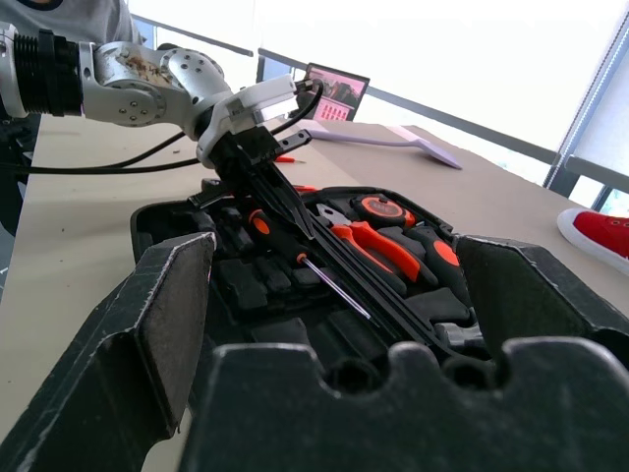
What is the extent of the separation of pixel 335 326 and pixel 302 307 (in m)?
0.027

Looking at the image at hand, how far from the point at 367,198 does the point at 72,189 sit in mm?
305

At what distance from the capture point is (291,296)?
0.903ft

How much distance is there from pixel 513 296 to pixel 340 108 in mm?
1098

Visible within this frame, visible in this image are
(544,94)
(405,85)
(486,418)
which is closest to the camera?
(486,418)

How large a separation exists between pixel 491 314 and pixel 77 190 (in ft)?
1.322

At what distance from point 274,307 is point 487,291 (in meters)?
0.192

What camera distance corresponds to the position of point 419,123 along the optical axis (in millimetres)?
1063

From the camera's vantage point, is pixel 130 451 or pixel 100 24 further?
pixel 100 24

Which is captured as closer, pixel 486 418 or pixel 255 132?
pixel 486 418

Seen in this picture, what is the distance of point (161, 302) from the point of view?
66 millimetres

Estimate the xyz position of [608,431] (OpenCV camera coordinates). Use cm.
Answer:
(3.1, 2.1, 4.0)

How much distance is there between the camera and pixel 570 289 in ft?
0.211

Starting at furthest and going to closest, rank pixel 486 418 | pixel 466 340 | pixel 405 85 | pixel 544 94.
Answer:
pixel 405 85
pixel 544 94
pixel 466 340
pixel 486 418

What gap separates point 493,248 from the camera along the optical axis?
8.4 cm

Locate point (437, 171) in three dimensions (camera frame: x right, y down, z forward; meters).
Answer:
(0.223, -0.107, 0.685)

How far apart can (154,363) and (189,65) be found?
1.034ft

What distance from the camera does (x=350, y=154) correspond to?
2.202 feet

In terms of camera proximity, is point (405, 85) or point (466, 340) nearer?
point (466, 340)

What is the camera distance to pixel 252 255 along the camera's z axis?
0.313m

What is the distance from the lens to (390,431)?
0.133ft

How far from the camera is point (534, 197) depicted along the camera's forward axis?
656 mm

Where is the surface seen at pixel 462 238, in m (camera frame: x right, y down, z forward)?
(0.039, 0.002, 0.100)
